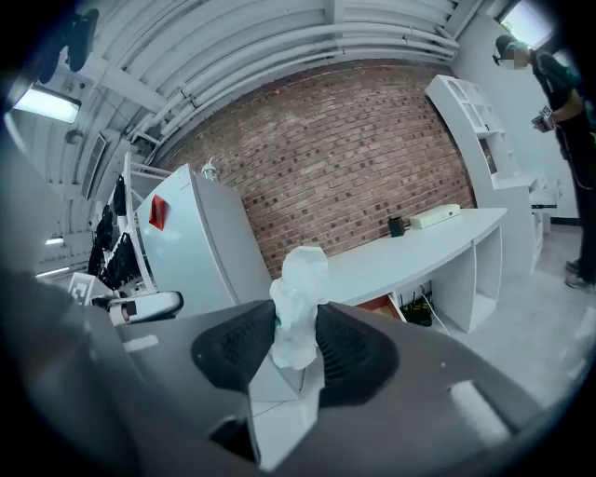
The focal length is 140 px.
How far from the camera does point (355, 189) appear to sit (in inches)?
39.92

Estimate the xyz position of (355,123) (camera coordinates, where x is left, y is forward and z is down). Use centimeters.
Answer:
(-48.6, 95.0, -91.2)

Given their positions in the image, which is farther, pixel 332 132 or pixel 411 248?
pixel 332 132

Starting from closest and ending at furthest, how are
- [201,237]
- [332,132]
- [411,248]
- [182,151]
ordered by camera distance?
[201,237]
[411,248]
[332,132]
[182,151]

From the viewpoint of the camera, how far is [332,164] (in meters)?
1.02

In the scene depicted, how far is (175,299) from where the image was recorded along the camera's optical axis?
0.488 ft

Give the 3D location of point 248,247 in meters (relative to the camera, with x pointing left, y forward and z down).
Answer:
(0.329, 0.914, 0.099)

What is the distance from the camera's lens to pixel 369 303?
0.58 m

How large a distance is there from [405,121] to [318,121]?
31.53 inches

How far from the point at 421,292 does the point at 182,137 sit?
2.91 m

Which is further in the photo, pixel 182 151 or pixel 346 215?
pixel 182 151

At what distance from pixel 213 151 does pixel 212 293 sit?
1295 millimetres

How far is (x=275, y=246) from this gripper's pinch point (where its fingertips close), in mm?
1057

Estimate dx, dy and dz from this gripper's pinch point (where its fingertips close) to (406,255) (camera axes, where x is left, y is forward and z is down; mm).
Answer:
(-541, 474, 60)

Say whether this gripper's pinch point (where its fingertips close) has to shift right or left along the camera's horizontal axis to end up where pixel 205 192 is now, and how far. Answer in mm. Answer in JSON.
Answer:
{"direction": "left", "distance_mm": 460}

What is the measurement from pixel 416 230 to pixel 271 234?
1.09 meters

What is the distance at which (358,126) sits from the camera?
0.95 metres

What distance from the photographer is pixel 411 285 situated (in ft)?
2.86

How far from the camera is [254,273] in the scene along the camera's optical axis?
0.86 m

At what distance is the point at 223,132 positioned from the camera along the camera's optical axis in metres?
1.11

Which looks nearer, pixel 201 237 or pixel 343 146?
pixel 201 237

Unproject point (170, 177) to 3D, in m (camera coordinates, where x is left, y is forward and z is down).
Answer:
(0.627, 0.532, -0.274)

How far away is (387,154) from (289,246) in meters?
1.12

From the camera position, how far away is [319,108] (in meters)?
0.98

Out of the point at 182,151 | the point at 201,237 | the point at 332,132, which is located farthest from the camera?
the point at 182,151

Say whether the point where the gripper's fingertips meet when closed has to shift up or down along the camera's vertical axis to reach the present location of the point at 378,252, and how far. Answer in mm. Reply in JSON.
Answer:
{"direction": "down", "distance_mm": 68}

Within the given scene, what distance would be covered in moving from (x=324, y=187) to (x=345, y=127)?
563 mm
